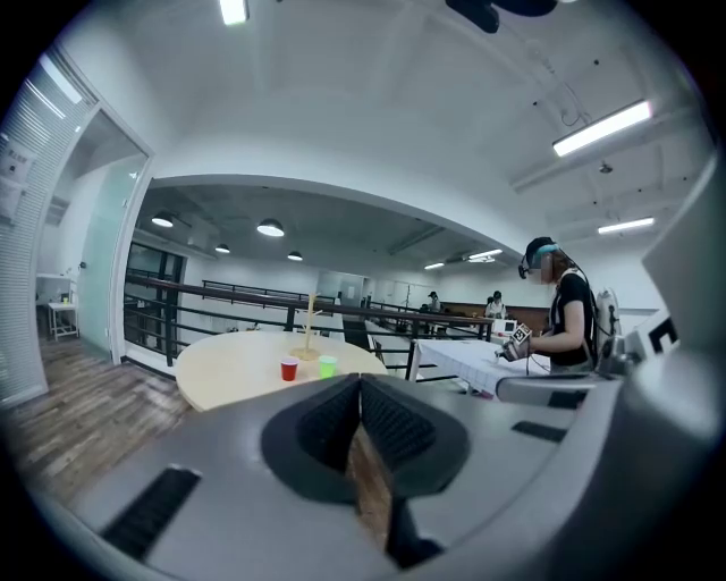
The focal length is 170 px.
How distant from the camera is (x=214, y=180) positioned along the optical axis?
120.3 cm

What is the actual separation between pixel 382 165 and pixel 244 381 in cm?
198.8

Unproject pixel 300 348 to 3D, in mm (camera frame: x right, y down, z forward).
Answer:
(-337, 329, 899)

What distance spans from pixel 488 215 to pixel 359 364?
2.423 metres

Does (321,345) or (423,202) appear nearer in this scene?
(321,345)

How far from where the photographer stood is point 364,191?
1.439 meters

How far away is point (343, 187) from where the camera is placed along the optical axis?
1399mm

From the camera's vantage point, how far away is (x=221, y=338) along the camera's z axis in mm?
779

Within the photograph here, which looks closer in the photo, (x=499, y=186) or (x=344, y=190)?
(x=344, y=190)

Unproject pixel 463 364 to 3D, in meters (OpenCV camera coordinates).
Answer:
(0.639, 0.463, 0.916)

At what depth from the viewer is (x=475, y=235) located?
1877 mm

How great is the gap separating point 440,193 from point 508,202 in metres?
1.478

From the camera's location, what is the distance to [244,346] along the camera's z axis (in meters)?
0.762

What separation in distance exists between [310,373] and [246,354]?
1.084ft

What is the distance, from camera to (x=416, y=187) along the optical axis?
1580 mm

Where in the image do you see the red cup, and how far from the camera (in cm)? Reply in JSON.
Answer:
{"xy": [288, 370], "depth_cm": 55.1}

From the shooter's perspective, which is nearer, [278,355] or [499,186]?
[278,355]

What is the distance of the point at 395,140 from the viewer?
60.34 inches
